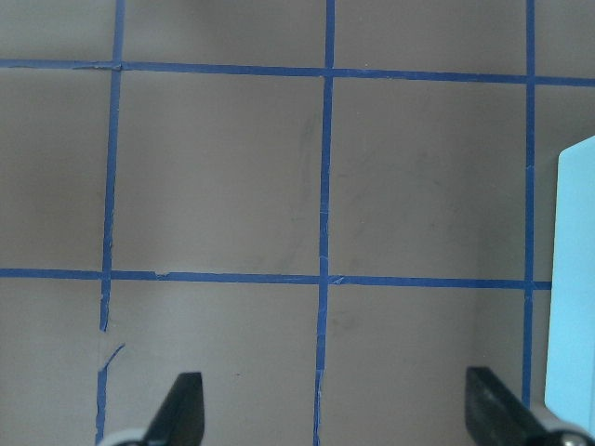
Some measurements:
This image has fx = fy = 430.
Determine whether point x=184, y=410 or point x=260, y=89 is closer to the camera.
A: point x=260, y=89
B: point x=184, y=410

B: point x=184, y=410

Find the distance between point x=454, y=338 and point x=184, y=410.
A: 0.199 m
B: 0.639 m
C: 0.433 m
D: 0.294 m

C: 0.433 m

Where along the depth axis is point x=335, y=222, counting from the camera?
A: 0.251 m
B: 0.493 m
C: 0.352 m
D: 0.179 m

B: 0.493 m

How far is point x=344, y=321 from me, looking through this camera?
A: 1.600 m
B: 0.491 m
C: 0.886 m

B: 0.491 m

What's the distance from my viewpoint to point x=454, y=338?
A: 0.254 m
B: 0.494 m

B: 0.494 m

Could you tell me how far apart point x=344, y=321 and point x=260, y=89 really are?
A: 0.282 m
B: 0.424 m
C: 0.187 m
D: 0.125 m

A: 0.282 m

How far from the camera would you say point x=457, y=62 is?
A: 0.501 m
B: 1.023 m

A: 0.501 m

